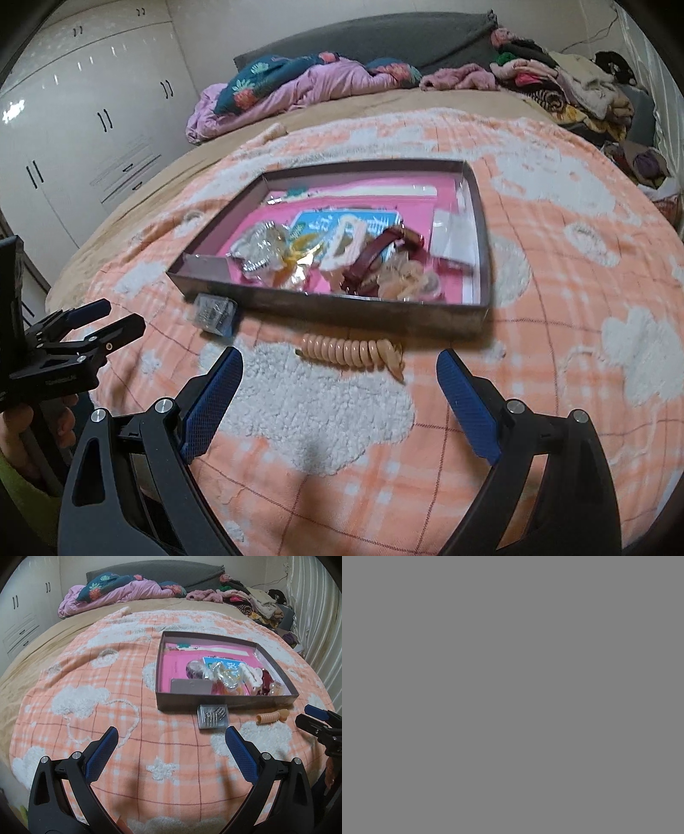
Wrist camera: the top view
In the real scene, the fluffy blanket at x=535, y=385 and the box at x=343, y=308 are separated by 14 cm, point to point.
The real-world distance between the surface at x=459, y=83 and the surface at x=263, y=201 is approximately 130 cm.
The segment joining the surface at x=467, y=310 and the surface at x=208, y=331 has a length of 21 cm.
The camera's distance to the fluffy blanket at x=535, y=385 comes out to 12 cm.
The difference in camera distance, the surface at x=263, y=201 minus the box at x=343, y=308, is 20 cm.
From where the picture was taken, the surface at x=485, y=237 is about 18 cm away.
The surface at x=480, y=444 has a depth from the camera of 7 cm.
